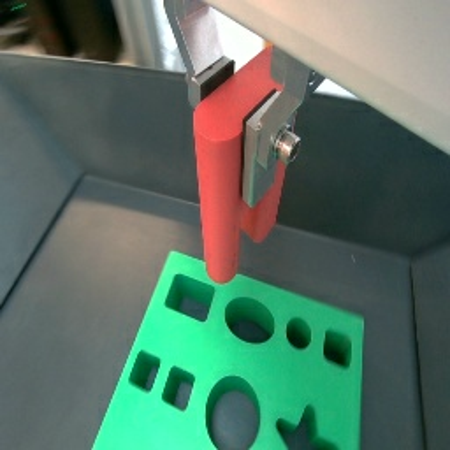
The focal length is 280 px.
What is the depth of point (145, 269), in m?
0.397
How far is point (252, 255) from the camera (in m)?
0.394
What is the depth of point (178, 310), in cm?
36.2
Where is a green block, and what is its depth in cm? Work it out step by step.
Pixel: (301, 361)
Endpoints: (132, 351), (360, 359)
Size in pixels = √((360 - 132)² + (359 - 351)²) = 228 px
Actual size ≈ 23.7 cm
Depth = focal length × actual size / size in pixels = 280 × 23.7 / 228 = 29.1 cm
